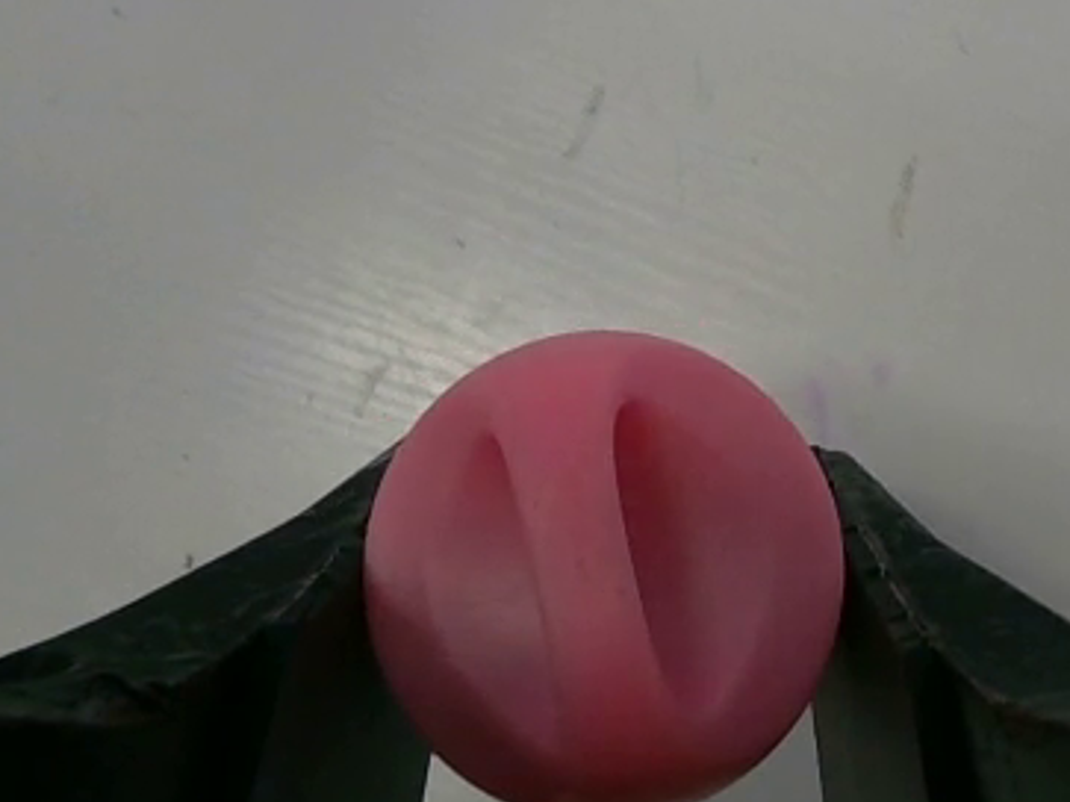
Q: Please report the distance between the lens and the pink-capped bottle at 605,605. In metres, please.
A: 0.096 m, roughly.
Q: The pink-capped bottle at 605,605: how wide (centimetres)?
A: My estimate is 4.3 cm.
